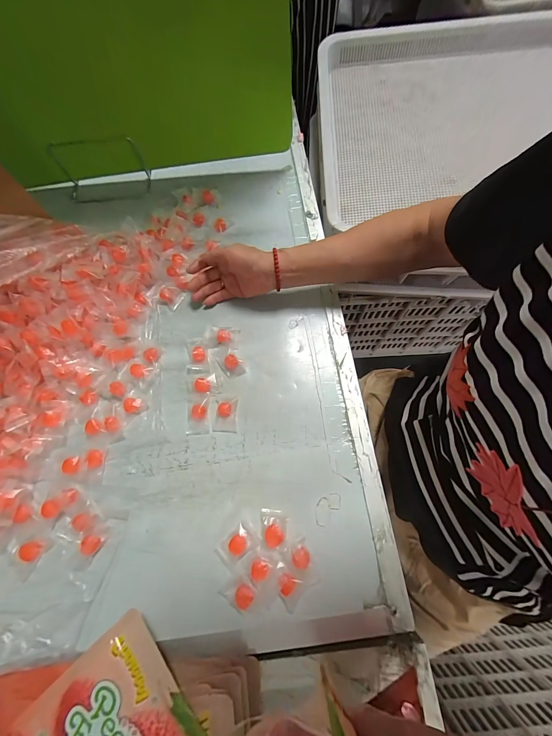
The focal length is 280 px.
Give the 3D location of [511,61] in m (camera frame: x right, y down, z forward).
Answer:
(0.586, -0.762, 0.701)

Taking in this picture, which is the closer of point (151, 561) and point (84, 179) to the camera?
point (151, 561)

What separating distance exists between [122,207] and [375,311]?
0.68 m

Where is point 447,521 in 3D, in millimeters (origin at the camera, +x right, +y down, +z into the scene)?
(201, 179, 324)

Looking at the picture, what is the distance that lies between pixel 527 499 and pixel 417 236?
291 millimetres

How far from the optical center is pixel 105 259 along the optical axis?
1.441 ft

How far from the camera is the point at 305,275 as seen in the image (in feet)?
1.28

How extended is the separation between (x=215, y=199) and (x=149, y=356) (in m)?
0.34

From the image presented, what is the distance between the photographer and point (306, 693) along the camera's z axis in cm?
29.6

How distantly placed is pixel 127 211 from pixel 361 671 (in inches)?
31.20

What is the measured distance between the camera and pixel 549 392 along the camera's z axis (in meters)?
0.19

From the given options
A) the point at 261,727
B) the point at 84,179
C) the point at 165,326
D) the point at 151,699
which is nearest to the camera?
the point at 261,727

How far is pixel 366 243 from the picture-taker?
1.178ft

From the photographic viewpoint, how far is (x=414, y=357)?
45.60 inches

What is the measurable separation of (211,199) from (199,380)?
369mm

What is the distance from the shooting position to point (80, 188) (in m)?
0.56

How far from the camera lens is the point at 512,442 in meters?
0.21

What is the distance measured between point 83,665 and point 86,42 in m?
0.81

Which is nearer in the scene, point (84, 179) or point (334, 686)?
point (334, 686)

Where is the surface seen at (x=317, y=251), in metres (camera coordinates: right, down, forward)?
(0.057, -0.158, 0.377)

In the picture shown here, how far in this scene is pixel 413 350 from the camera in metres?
1.15

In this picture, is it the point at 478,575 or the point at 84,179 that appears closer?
the point at 478,575

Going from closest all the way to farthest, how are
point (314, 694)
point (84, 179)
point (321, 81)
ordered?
point (314, 694) → point (84, 179) → point (321, 81)
